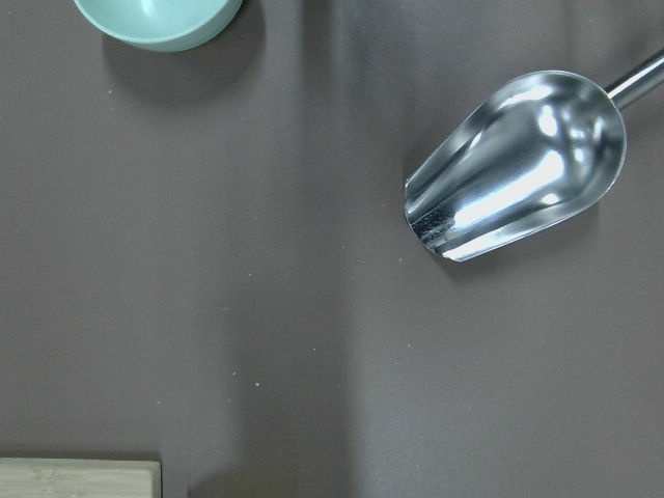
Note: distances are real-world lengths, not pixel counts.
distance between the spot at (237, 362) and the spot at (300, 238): 10.8 cm.
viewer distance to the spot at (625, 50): 35.3 cm.
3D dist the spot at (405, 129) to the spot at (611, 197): 15.8 cm.
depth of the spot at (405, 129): 36.6 cm.
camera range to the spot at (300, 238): 37.0 cm.
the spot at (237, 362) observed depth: 36.9 cm.
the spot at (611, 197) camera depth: 34.9 cm.
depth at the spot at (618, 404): 34.1 cm.
